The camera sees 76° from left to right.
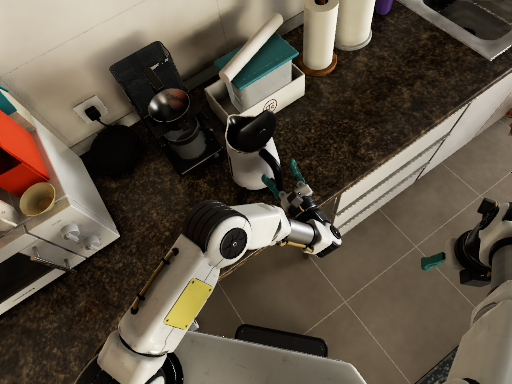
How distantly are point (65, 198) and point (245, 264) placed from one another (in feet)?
3.894

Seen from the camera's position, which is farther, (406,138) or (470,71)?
(470,71)

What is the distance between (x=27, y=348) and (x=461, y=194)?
206.4 cm

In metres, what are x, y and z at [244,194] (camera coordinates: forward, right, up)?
(0.984, -0.034, -0.007)

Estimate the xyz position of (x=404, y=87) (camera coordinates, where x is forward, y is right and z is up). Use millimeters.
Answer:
(1115, 502, 353)

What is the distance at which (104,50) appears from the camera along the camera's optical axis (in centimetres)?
95.8

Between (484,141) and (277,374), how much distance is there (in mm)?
2043

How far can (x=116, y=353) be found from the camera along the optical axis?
0.458 metres

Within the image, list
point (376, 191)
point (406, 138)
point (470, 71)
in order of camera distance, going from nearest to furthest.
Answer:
1. point (406, 138)
2. point (470, 71)
3. point (376, 191)

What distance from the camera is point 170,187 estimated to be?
1052 millimetres

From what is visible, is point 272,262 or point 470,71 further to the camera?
point 272,262

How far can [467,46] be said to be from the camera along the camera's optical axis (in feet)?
3.802

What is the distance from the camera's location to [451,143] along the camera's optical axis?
61.82 inches

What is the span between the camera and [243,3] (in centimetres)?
111.3

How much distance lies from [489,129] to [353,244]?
3.720ft

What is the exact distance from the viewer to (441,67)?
1.133 metres

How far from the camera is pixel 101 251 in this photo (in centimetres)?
98.4

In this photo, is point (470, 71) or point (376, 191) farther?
point (376, 191)

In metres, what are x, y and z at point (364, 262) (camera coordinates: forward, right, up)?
(1.762, 0.580, -0.377)

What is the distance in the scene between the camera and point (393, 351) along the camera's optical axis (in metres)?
1.571

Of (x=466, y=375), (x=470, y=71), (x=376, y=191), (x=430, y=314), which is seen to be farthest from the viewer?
(x=430, y=314)

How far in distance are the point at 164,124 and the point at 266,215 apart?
48.6 centimetres

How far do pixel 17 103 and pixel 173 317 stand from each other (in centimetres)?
75.8
